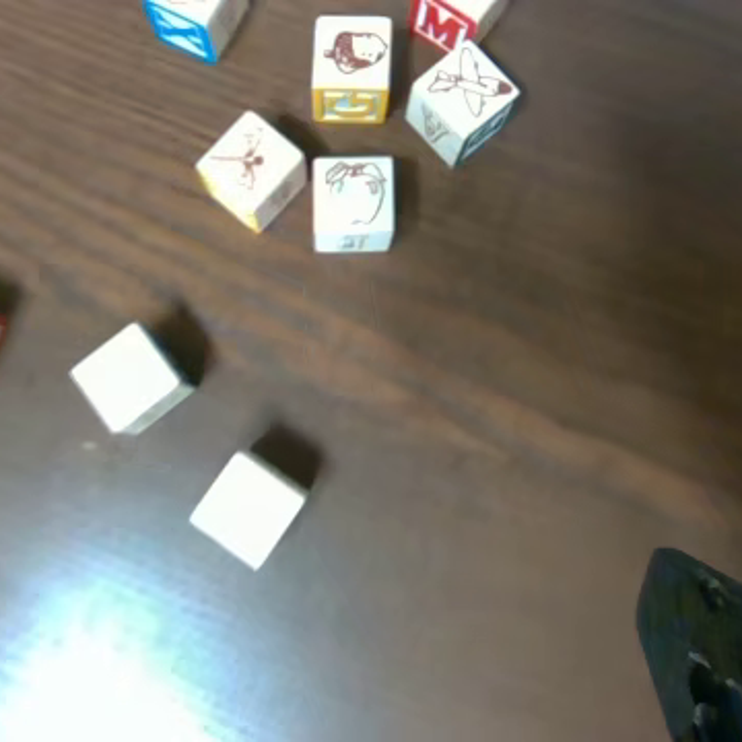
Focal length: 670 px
The airplane block located at (464, 93) sits, compared with the pale cube located at (126, 378), to the right in the photo.
In image coordinates, the gripper lies on the following side of the plane-print block located at (351, 44): left.
